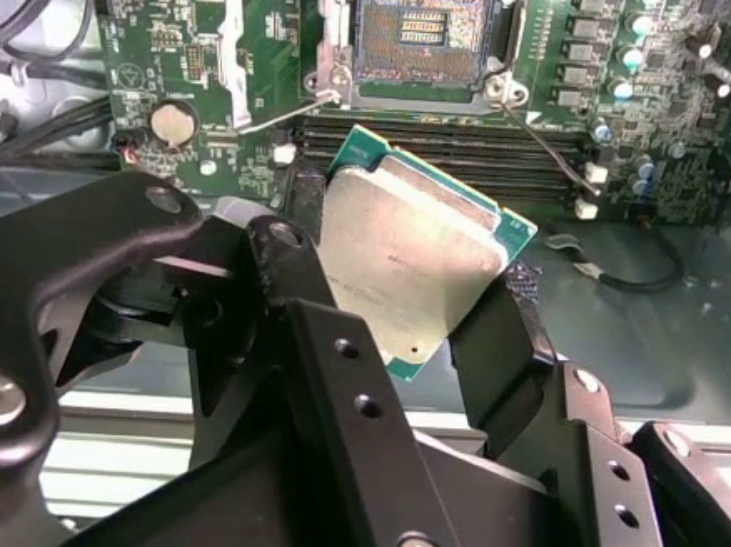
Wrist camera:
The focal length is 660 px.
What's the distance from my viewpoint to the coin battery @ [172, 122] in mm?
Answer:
Close to 311 mm.
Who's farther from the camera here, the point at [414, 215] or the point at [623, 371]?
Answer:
I think the point at [623, 371].
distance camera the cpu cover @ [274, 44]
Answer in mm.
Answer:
Depth: 294 mm.
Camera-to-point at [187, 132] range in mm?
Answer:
It's roughly 314 mm from the lens.
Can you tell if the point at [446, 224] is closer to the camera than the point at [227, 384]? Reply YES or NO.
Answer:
NO
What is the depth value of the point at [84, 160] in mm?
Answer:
It's 345 mm away.
